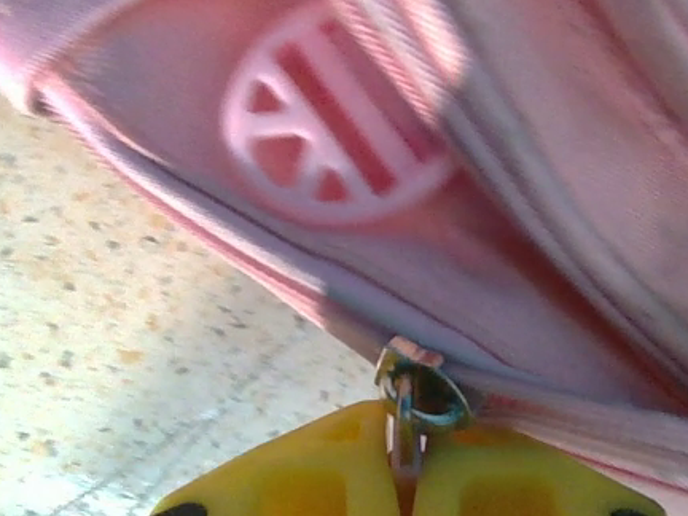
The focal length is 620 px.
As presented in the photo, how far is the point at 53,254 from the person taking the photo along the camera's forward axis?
155mm

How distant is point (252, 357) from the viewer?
0.17 metres

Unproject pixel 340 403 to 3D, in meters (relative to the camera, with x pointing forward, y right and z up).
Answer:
(0.184, -0.001, -0.042)

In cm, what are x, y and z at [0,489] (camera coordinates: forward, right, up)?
(16.1, -8.3, -5.6)

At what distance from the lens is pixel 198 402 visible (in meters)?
0.17

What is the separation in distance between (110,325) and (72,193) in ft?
0.11

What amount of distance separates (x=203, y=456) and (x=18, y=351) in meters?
0.05

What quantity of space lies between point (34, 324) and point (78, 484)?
43mm

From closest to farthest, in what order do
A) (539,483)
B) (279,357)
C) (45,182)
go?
(539,483)
(45,182)
(279,357)

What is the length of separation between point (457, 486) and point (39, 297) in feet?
0.40

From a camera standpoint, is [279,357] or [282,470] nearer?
[282,470]

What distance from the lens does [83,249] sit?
15.7 cm

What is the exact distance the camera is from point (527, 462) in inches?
2.86

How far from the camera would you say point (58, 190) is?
0.501 feet

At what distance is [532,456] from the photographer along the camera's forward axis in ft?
0.24

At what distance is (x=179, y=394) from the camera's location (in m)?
0.17

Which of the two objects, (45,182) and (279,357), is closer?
(45,182)

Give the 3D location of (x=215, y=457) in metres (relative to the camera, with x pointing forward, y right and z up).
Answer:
(0.176, -0.034, -0.054)

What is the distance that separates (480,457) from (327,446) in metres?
0.02

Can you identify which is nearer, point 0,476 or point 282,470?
point 282,470

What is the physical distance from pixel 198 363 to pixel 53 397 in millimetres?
35

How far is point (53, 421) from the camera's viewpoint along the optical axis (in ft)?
0.53

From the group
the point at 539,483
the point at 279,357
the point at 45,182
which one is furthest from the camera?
the point at 279,357
